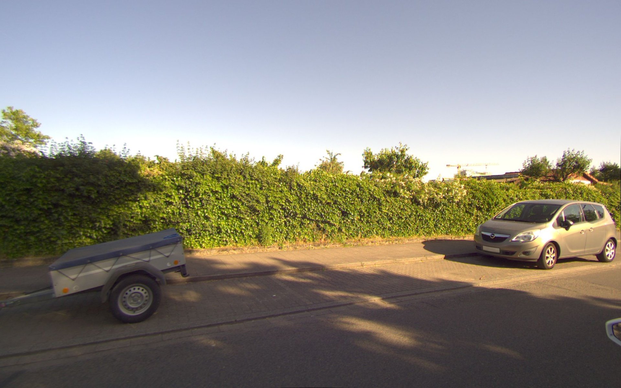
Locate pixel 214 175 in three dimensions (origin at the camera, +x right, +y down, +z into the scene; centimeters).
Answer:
(-241, -49, 785)

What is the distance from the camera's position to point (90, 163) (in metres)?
6.51

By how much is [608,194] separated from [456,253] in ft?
44.8

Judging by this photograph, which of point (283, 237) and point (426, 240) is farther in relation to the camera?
point (426, 240)

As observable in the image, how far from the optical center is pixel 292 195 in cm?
889

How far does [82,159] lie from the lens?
21.8 ft

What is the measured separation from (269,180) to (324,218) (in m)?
1.95

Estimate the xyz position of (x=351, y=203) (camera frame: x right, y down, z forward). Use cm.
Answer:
(116, 21, 966)

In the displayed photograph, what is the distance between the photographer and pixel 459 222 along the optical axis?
11910 mm

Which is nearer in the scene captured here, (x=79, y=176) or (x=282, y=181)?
(x=79, y=176)

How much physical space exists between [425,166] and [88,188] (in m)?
17.7

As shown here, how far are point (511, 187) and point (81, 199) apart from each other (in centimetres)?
1488

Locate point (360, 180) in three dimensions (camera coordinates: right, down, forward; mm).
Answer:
(1501, -484, 9952)

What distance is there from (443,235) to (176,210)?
26.6 feet

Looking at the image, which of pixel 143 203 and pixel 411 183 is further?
pixel 411 183

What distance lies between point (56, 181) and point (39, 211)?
0.67 meters

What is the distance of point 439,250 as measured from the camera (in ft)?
27.4

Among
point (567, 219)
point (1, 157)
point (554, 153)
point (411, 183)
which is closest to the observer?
point (1, 157)

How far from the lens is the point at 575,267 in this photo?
7032mm

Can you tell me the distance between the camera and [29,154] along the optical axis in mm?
6179

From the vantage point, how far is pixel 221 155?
8.30 meters

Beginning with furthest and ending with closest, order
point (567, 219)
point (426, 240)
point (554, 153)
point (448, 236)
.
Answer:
point (554, 153)
point (448, 236)
point (426, 240)
point (567, 219)

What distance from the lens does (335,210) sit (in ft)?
31.2
